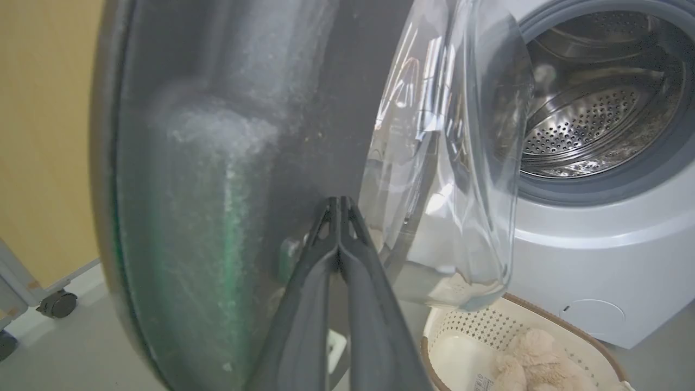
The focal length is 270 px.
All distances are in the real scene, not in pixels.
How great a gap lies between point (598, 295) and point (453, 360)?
1.047 ft

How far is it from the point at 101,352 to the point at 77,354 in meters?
0.050

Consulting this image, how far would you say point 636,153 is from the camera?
1.387 ft

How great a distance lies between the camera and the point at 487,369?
0.524 m

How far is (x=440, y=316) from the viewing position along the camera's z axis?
490mm

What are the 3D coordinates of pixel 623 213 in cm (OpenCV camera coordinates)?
(48.1, 4.2, 43.3)

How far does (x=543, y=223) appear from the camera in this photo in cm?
49.9

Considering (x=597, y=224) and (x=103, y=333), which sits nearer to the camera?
(x=597, y=224)

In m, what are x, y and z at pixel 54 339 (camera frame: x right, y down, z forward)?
(-0.656, 0.340, 0.553)

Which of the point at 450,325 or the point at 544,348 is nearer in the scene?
the point at 544,348

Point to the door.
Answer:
(227, 136)

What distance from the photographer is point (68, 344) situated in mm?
549

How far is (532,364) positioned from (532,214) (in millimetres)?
260

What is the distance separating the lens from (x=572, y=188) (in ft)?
1.523

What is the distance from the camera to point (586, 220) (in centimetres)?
46.5

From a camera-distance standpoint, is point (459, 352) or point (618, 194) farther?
point (459, 352)

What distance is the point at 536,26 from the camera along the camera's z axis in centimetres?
37.2

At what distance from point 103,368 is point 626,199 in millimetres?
1036
